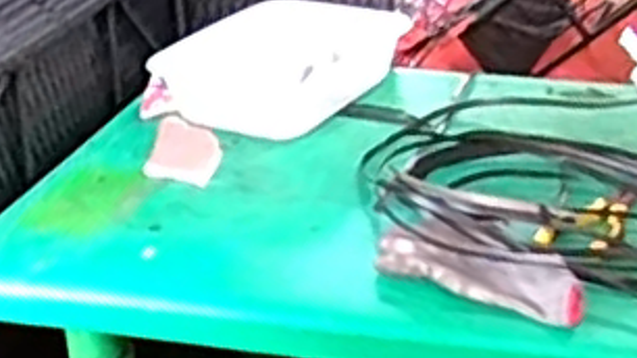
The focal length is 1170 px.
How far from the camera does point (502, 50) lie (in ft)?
9.082

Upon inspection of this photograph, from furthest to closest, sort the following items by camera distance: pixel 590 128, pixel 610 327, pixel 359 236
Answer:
1. pixel 590 128
2. pixel 359 236
3. pixel 610 327

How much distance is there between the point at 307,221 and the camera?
1.084m

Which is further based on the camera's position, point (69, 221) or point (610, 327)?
point (69, 221)

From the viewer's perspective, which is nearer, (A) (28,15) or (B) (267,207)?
(B) (267,207)

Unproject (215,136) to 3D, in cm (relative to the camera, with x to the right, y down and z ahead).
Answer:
(-11.0, -4.5, 126.0)

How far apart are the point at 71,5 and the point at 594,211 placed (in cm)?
60.0

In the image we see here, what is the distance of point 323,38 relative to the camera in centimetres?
149.7

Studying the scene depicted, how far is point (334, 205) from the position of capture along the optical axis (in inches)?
43.49

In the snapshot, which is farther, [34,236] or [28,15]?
[28,15]

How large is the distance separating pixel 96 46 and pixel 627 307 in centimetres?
69.4

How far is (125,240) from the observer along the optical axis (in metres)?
1.068

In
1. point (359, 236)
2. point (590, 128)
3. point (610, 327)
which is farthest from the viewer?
point (590, 128)

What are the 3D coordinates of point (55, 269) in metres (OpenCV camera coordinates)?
(-0.228, 0.079, 1.031)

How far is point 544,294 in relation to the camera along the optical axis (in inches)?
36.79

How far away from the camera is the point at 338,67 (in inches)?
57.49

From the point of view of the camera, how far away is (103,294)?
3.287 ft

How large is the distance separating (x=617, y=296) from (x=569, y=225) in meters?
0.104

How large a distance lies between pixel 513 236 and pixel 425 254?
0.088 meters

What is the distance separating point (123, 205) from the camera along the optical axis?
3.678 feet

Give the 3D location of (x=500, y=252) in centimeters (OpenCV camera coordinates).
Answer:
(15.4, 6.3, 98.2)

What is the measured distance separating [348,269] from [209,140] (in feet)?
1.015

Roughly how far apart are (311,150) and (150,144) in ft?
0.548
